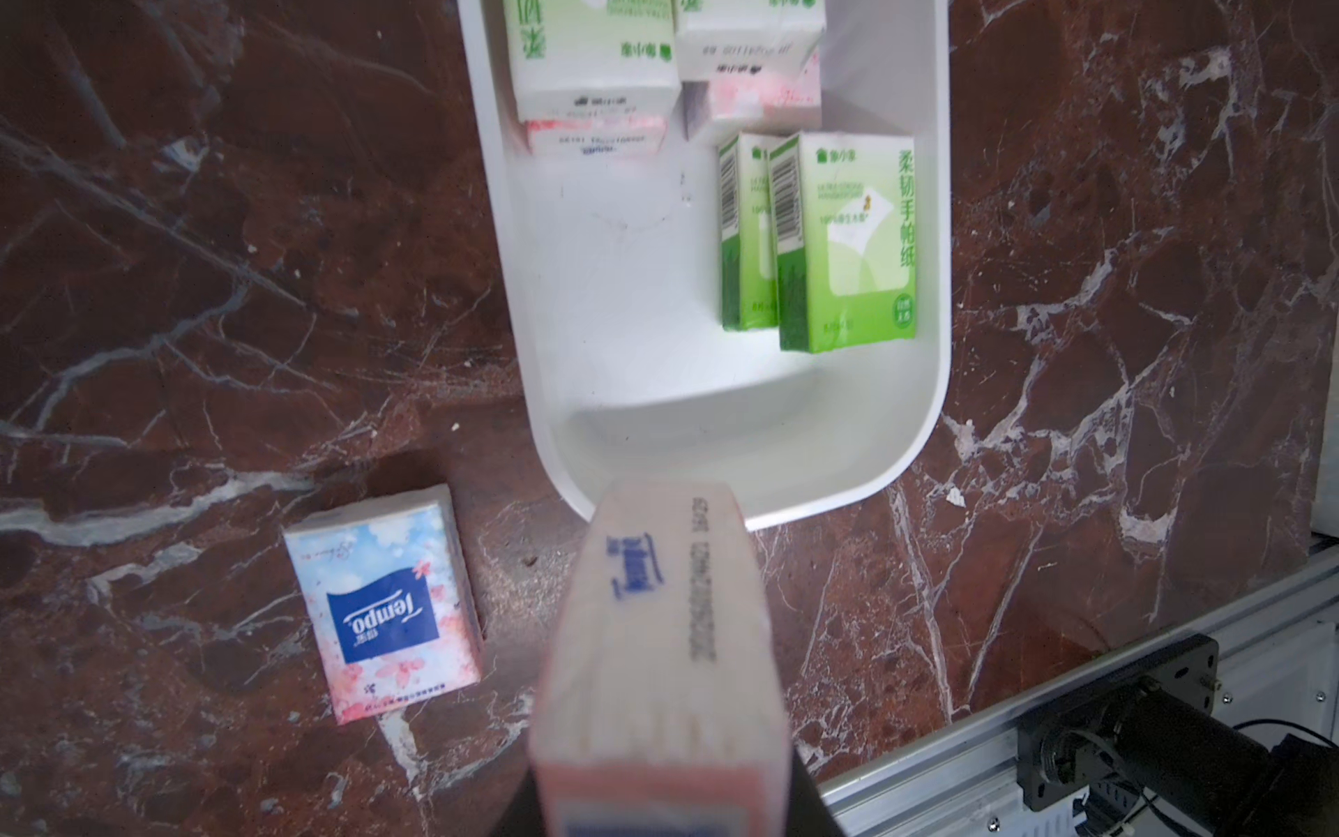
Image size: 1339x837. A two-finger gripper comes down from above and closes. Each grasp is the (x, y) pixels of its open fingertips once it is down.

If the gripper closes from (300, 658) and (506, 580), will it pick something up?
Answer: Yes

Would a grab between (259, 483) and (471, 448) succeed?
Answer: No

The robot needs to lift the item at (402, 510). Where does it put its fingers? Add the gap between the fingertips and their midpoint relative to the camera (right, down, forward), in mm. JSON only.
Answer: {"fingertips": [[297, 614], [495, 563]], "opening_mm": 75, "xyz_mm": [-110, 66, 195]}

